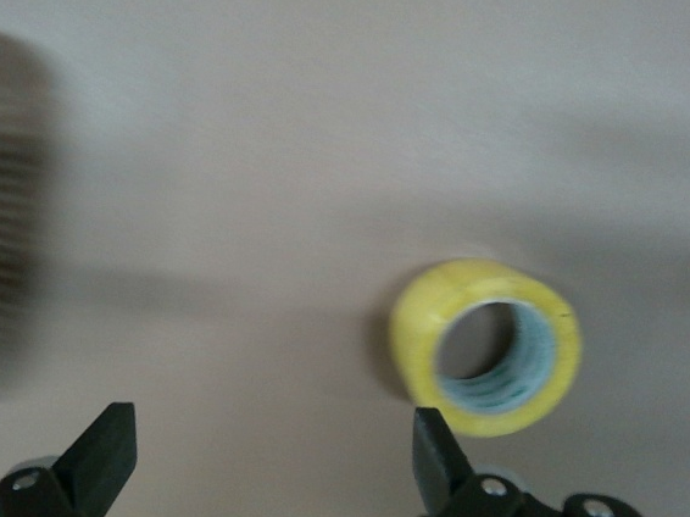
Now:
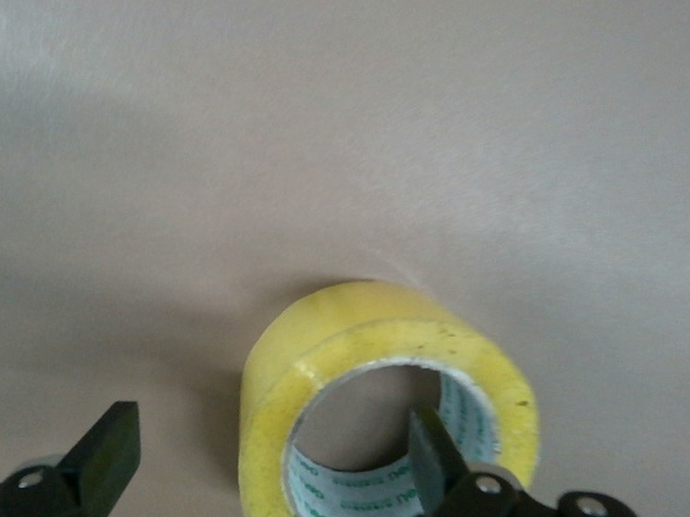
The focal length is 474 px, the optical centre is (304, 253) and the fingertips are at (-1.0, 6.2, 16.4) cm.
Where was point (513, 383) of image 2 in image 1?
[559, 304]
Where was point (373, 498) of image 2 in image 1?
[483, 389]
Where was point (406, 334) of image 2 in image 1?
[490, 286]
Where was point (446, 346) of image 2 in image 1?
[515, 289]
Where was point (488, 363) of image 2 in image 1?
[541, 295]
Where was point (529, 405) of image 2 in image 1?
[571, 315]
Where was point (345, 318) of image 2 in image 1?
[451, 283]
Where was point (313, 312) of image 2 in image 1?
[431, 282]
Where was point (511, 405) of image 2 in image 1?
[558, 317]
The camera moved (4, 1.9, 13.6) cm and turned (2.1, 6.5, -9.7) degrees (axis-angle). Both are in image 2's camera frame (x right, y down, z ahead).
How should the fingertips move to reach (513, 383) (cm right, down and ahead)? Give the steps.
Same point in image 1: (559, 304)
Lens distortion: small
With the camera's turn undone = (559, 304) rotated by (-2.1, -6.5, 9.7) degrees = (482, 355)
Parallax in x = 482 - 513 = -31 px
Pixels from centre = 482 - 304 = 178 px
Depth = (focal length · move right - pixels from centre · move ahead) / parallax = (474 · 4 - 178 · 13.6) / (-31) = (1896 - 2420.8) / (-31) = -524.8 / (-31) = 16.9 cm
Right of the camera = (x - centre x) · depth / focal length = (513 - 304) · 16.9 / 474 = 7.5 cm
Down from the camera = (y - centre y) · depth / focal length = (383 - 253) · 16.9 / 474 = 4.6 cm
Offset = (right, down, depth) - fingertips = (7.5, 4.6, 16.9) - (-1.0, 6.2, 16.4) = (8.5, -1.6, 0.5) cm
Would the fingertips close on that exact spot? no
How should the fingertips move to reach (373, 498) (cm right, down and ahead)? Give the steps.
Same point in image 1: (483, 389)
Lens distortion: small
With the camera's turn undone = (483, 389) rotated by (-2.1, -6.5, 9.7) degrees = (400, 426)
Parallax in y = 426 - 498 = -72 px
Pixels from centre = 426 - 253 = 173 px
Depth = (focal length · move down - pixels from centre · move ahead) / parallax = (474 · 1.9 - 173 · 13.6) / (-72) = (900.6 - 2352.8) / (-72) = -1452.2 / (-72) = 20.2 cm
Right of the camera = (x - centre x) · depth / focal length = (373 - 304) · 20.2 / 474 = 2.9 cm
Down from the camera = (y - centre y) · depth / focal length = (498 - 253) · 20.2 / 474 = 10.4 cm
Offset = (right, down, depth) - fingertips = (2.9, 10.4, 20.2) - (-1.0, 6.2, 16.4) = (3.9, 4.2, 3.8) cm
Would the fingertips close on that exact spot? no
